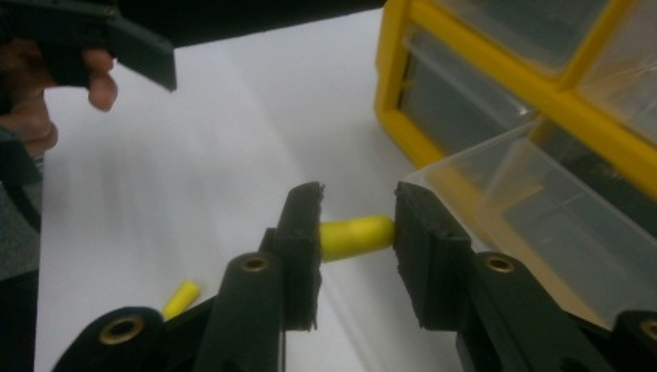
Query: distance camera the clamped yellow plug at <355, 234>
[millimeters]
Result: 88
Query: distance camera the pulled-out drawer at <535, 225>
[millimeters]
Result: 190
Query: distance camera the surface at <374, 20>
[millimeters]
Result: 467
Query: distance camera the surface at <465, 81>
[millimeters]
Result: 211
